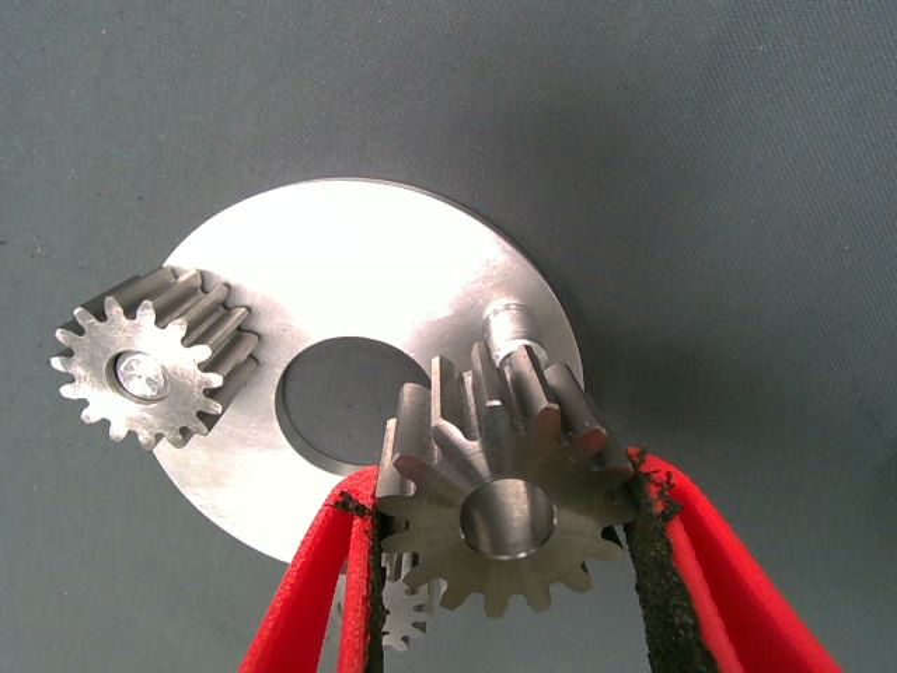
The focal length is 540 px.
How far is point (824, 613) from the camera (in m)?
0.20
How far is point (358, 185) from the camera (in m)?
0.14
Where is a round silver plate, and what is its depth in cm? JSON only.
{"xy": [328, 258], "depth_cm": 14.3}
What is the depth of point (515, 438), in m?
0.08
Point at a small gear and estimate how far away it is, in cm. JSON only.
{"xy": [157, 358], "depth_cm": 12.6}
